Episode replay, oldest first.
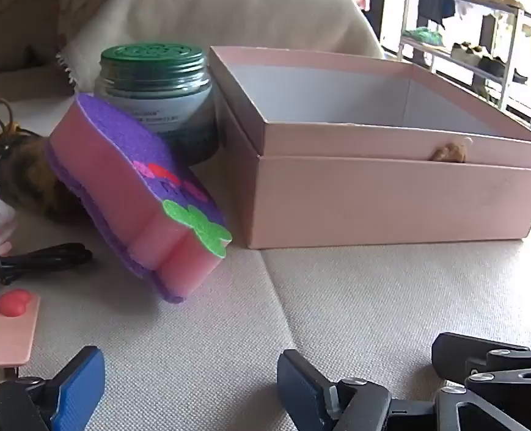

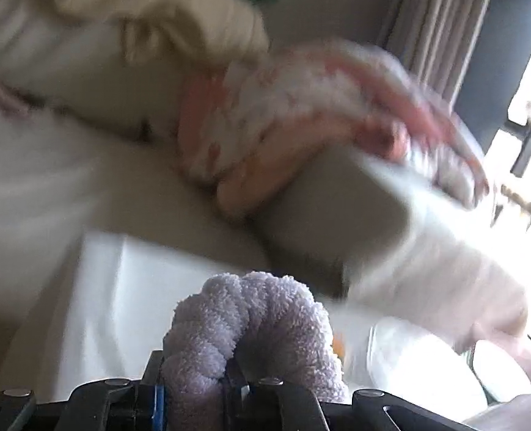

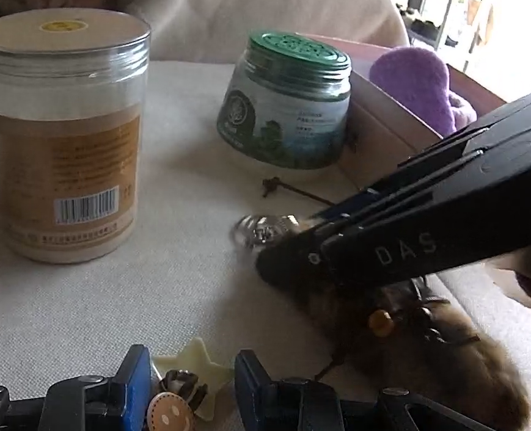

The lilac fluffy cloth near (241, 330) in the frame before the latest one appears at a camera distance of 126 mm.
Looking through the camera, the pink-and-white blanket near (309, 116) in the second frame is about 679 mm away.
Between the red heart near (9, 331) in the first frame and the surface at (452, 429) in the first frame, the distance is 158 mm.
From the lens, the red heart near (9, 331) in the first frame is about 155 mm away.
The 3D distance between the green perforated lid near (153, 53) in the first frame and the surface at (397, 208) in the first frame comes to 168 mm.
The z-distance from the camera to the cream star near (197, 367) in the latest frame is 154 mm.
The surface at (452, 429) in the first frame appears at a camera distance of 74 mm.
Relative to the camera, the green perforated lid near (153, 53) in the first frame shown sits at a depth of 262 mm.
